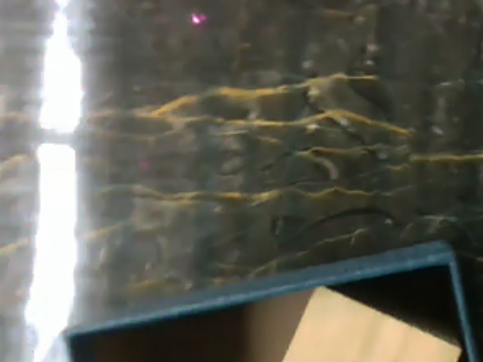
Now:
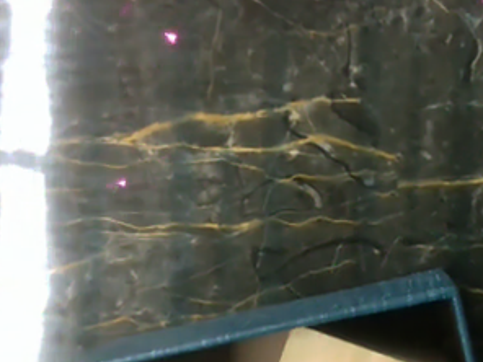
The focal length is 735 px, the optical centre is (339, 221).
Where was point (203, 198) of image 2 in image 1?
[226, 168]
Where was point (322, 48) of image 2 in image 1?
[341, 27]
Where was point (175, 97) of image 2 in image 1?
[202, 72]
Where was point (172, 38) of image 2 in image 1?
[199, 16]
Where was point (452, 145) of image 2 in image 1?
[463, 121]
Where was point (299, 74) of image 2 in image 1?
[319, 51]
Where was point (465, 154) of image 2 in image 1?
[475, 129]
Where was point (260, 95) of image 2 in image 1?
[281, 71]
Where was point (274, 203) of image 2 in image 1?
[293, 174]
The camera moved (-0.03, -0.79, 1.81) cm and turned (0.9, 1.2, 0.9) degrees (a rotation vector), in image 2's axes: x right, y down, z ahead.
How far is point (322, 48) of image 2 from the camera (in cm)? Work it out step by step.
Match in image 1: (341, 27)
Lens distortion: small
With the camera's turn undone = (341, 27) rotated by (-0.9, -1.2, -0.9) degrees = (323, 39)
Shift in y = 39 − 48 = -9 px, too small to triangulate
Depth by eye ≈ 30.8 cm
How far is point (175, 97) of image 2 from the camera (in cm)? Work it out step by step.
Match in image 1: (202, 72)
Lens distortion: small
With the camera's turn undone = (202, 72) rotated by (-0.9, -1.2, -0.9) degrees = (184, 86)
Shift in y = 86 − 97 = -11 px
Pixels from centre = 86 − 221 = -135 px
Depth = (focal length × move down − pixels from centre × move ahead) ÷ shift = (735 × (-0.79) − (-135) × 1.81) ÷ (-11) = (-580.65 − (-244.35)) ÷ (-11) = -336.3 ÷ (-11) = 30.6 cm
